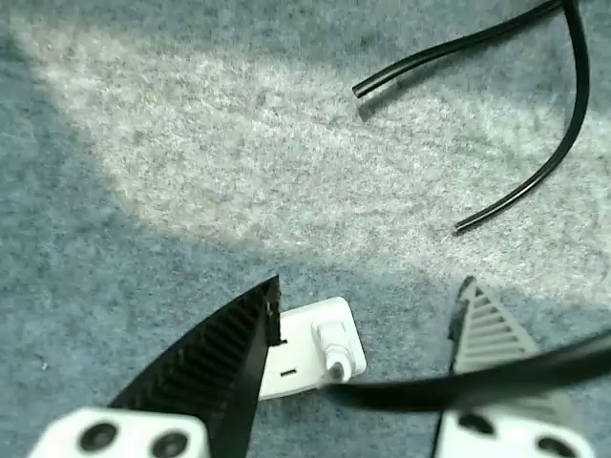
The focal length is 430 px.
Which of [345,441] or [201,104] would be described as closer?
[201,104]

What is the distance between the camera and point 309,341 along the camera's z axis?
17.8 centimetres

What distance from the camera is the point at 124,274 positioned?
181 mm

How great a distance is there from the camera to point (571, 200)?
183 millimetres

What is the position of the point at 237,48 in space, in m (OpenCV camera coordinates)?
(-0.027, -0.071, 0.169)

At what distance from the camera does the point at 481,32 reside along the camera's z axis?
169 millimetres

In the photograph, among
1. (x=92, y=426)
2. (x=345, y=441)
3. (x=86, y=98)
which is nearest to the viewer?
(x=92, y=426)

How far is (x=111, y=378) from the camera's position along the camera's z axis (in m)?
0.187

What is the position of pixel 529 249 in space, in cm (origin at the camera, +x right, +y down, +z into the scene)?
(9.6, 0.8, 18.5)

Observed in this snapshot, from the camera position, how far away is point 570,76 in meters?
0.174

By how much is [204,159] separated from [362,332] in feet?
0.321

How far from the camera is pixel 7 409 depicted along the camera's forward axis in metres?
0.190

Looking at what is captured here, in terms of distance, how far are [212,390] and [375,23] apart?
147 mm

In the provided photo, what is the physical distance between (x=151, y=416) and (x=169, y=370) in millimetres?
15

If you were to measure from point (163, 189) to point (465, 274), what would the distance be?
0.131 m

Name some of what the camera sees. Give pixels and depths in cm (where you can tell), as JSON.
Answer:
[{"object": "white connector", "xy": [311, 349], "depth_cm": 17.9}, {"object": "black cable", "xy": [457, 382]}]

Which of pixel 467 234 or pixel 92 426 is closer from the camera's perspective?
pixel 92 426

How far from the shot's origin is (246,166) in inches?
6.86
